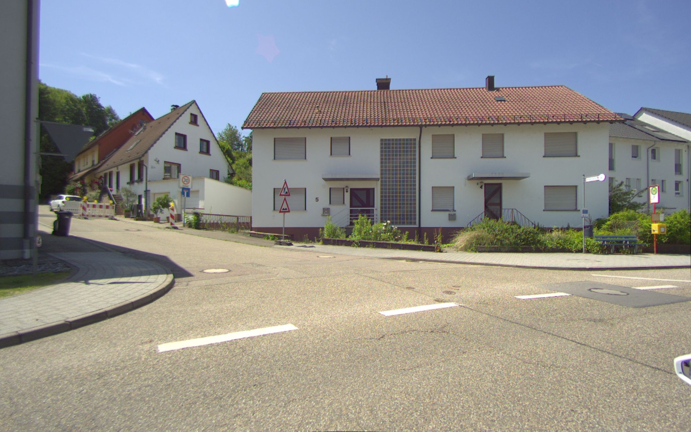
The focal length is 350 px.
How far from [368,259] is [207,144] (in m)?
26.0

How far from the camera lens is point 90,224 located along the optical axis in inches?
753

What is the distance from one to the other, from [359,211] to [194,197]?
43.8 ft

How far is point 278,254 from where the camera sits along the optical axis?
12.5 meters

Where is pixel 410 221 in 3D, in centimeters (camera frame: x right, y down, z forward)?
(346, 16, 1959)

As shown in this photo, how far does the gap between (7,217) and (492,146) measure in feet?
64.8

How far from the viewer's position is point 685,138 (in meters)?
31.9

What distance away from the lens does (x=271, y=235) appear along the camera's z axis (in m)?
18.7

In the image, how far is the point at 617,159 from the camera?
29.7m

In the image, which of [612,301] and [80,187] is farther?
[80,187]

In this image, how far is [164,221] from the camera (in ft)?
79.4

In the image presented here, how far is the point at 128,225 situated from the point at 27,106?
12.5 metres

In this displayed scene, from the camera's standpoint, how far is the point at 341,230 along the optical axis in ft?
60.3

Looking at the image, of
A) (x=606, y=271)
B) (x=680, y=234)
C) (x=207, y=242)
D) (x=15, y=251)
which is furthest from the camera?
(x=680, y=234)

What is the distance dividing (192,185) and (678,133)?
139 feet

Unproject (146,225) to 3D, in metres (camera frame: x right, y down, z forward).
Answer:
(-11.88, 0.39, 20.90)

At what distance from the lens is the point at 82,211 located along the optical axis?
79.9 ft

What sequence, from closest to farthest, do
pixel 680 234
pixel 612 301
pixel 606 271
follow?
pixel 612 301
pixel 606 271
pixel 680 234

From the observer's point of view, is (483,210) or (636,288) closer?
(636,288)

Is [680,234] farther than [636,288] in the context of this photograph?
Yes

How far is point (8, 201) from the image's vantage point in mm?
8667

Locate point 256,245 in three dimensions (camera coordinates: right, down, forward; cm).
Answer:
(-396, 113, 1527)

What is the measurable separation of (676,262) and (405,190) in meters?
11.5
